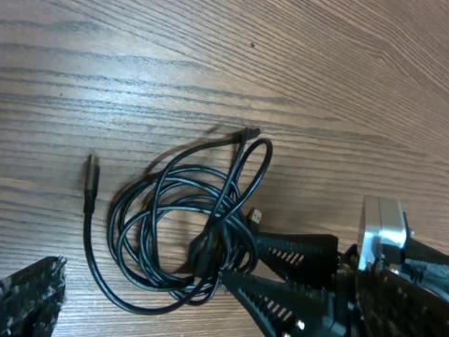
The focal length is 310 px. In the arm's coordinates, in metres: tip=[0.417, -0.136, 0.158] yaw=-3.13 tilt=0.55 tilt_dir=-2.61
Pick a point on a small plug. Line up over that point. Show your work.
Small plug: at (91, 183)
Where the gripper would land: (116, 174)
Gap right in the image ≈ -0.019 m
Gap up in the image ≈ -0.005 m
Image right, in the arm's axes = (cos(yaw), sin(yaw)) = (cos(-3.13), sin(-3.13)) = (-1.000, -0.012)
Image up, in the arm's axes = (-sin(yaw), cos(yaw)) = (0.012, -1.000)
Move = gap right × image right + gap up × image up = -0.019 × (-1.000, -0.012) + (-0.005) × (0.012, -1.000) = (0.019, 0.005) m
Goal = tip + move = (0.417, -0.136) + (0.019, 0.005) = (0.436, -0.131) m
Length of the move = √(0.019² + 0.005²) = 0.01965 m
Lined up already (within 0.02 m)? 0.01965 < 0.02, so yes
